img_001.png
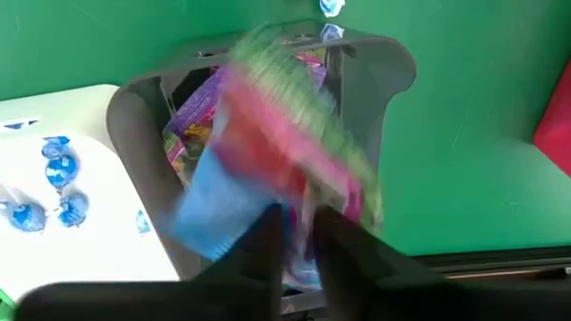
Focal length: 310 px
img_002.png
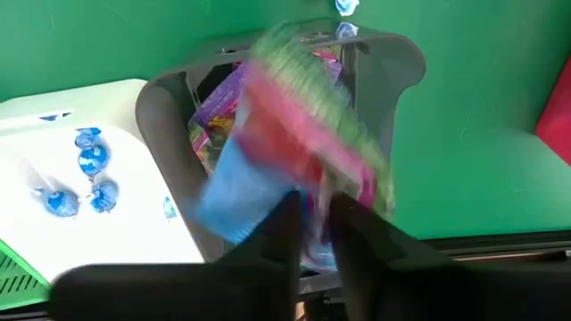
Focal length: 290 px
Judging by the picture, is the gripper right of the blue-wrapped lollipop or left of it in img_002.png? right
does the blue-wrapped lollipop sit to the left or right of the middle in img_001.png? left
